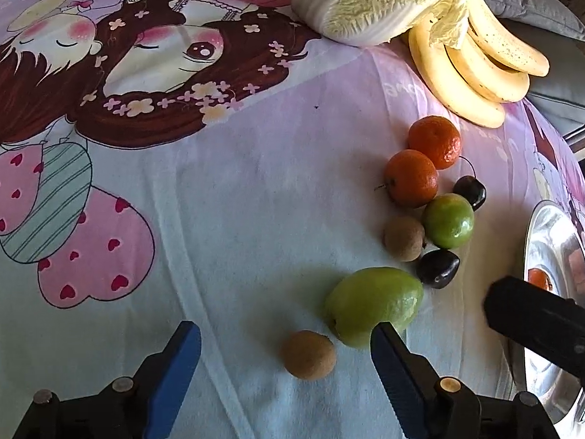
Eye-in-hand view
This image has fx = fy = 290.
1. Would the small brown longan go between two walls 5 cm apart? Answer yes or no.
yes
